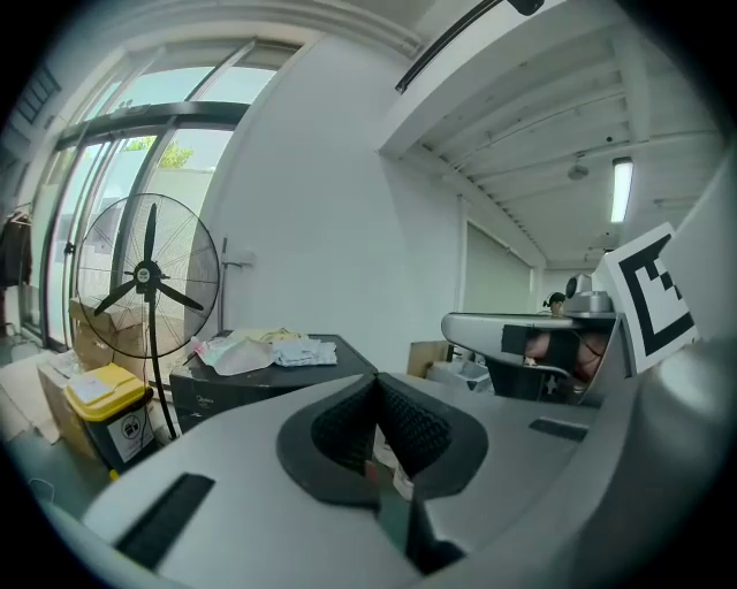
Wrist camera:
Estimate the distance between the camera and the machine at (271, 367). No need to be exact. 43 centimetres.
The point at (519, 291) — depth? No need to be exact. 323 centimetres.
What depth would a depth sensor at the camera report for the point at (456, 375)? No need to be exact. 128 centimetres.
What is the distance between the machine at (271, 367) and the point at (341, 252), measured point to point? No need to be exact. 91 centimetres.
